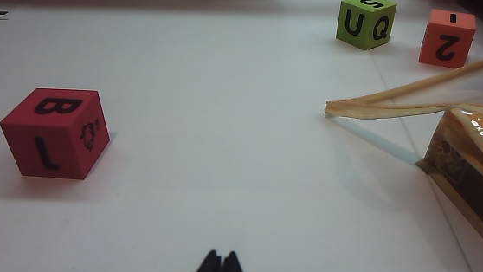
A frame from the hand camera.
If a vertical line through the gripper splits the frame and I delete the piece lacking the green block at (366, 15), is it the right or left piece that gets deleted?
left
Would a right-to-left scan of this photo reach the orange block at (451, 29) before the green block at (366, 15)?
yes
